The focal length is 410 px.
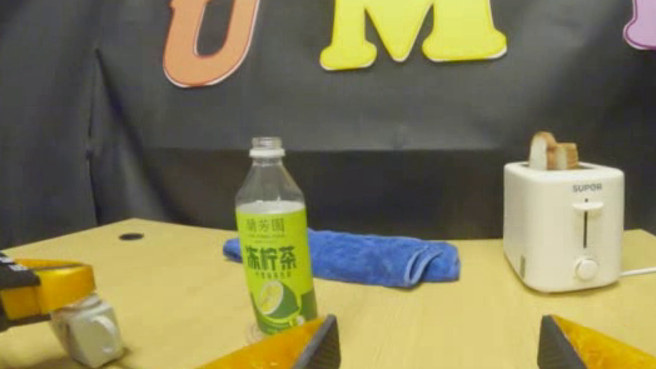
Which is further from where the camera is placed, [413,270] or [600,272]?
[413,270]

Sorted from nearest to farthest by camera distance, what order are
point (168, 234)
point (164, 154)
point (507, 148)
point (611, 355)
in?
point (611, 355)
point (507, 148)
point (168, 234)
point (164, 154)

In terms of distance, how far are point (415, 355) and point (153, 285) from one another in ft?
1.247

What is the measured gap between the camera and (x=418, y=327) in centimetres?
38.1

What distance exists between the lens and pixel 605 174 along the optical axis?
0.354 metres

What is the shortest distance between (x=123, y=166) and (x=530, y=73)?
3.701 feet

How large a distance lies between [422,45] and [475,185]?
0.975 feet

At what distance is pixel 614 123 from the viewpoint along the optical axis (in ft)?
1.673

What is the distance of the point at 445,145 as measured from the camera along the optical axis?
0.650 m

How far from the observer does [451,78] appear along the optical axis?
0.635m

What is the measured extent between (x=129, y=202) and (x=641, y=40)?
51.55 inches

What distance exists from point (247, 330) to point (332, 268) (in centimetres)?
19.8

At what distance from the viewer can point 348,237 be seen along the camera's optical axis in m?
0.636

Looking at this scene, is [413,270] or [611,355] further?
[413,270]

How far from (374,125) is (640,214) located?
0.507 metres

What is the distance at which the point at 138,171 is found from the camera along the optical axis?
1.075 metres

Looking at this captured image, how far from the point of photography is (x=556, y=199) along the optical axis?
37.5cm

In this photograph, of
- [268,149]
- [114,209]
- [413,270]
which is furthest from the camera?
[114,209]

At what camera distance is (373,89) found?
0.707 metres

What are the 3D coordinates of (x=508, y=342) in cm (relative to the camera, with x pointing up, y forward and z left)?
(-17.0, 31.7, -15.3)

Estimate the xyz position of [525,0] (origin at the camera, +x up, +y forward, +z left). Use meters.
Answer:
(0.357, 0.553, -0.318)

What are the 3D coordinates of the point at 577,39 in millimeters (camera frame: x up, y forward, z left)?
(264, 508, -387)

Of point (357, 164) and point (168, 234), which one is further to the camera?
point (168, 234)
